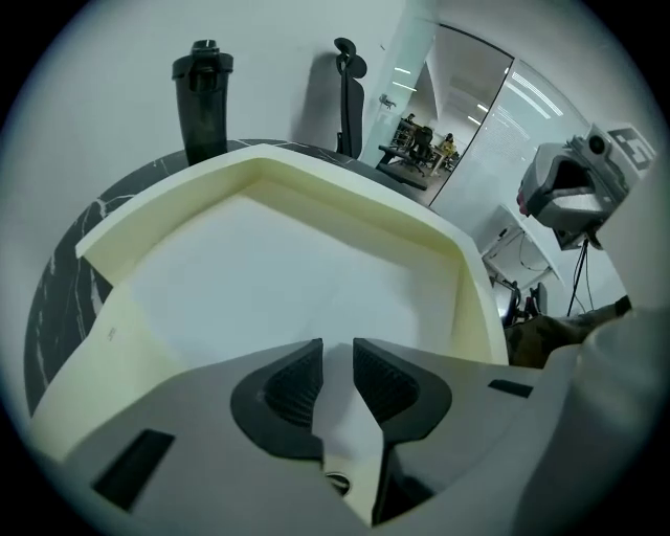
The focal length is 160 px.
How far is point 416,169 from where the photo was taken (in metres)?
3.02

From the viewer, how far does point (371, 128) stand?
1.09 metres

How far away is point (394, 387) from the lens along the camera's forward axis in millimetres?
64

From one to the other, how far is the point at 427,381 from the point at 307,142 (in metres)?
1.10

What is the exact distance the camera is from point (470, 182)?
1.39m

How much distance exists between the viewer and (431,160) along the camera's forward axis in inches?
123.33

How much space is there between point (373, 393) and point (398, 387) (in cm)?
2.6

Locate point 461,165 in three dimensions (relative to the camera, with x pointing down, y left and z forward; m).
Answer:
(-1.164, -1.437, 1.353)

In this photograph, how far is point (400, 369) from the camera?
0.06 meters

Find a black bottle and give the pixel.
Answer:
(202, 99)

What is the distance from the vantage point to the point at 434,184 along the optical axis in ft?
8.79

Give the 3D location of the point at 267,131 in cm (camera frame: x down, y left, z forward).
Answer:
(-61.5, 31.2, 55.3)

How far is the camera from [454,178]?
1.47m
